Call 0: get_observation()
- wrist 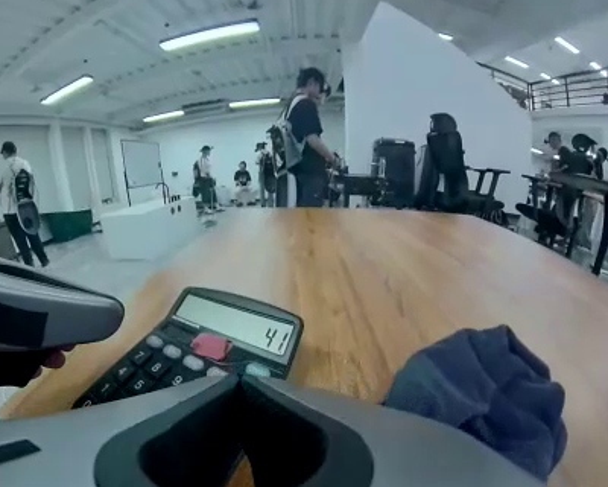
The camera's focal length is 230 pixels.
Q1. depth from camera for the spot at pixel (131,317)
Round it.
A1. 0.2 metres.

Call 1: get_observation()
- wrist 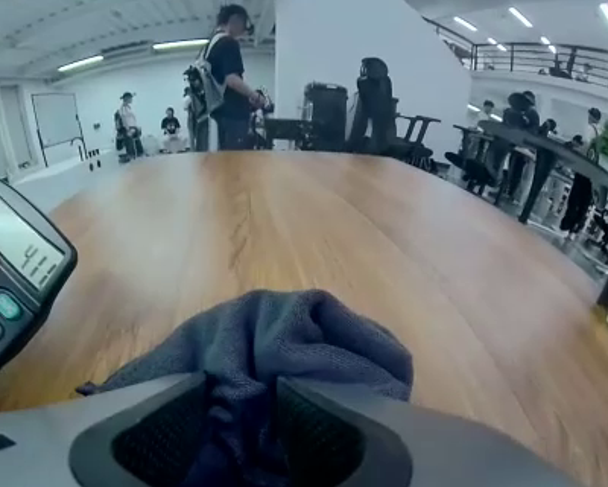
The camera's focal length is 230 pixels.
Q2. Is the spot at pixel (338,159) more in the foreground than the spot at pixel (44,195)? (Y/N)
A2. Y.

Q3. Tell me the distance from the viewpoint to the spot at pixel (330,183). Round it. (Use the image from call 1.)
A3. 0.5 metres.

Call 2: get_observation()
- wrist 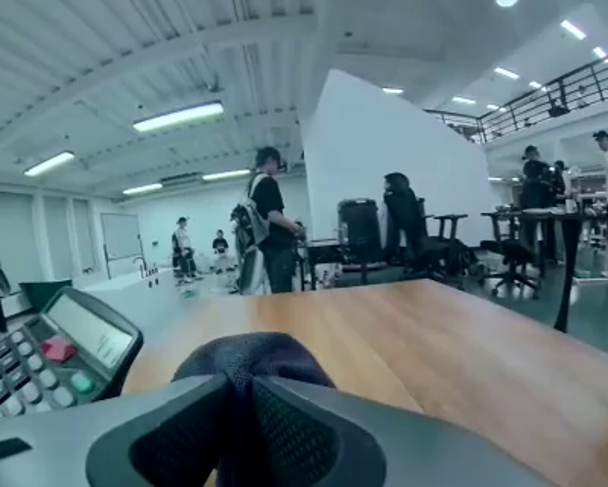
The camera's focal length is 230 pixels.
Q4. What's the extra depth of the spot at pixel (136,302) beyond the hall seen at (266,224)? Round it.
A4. 0.4 metres.

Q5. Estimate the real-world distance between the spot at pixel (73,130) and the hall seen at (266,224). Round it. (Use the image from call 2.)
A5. 3.3 metres.

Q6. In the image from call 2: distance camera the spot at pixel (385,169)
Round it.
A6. 3.8 metres.

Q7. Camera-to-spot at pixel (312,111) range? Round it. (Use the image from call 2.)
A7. 3.2 metres.

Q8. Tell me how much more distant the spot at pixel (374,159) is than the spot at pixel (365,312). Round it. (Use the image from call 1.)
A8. 0.7 metres.

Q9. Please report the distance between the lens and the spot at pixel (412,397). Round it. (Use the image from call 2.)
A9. 0.3 metres.

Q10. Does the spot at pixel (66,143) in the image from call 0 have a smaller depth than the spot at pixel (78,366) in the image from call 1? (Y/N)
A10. N.

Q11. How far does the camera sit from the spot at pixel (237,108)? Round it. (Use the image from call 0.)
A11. 5.0 metres.

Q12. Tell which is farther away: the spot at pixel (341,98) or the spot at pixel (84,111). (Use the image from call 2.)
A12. The spot at pixel (341,98).

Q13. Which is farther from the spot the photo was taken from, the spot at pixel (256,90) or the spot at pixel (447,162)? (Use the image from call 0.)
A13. The spot at pixel (256,90).

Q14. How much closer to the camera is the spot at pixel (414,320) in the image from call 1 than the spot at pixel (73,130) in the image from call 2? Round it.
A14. 1.9 metres.

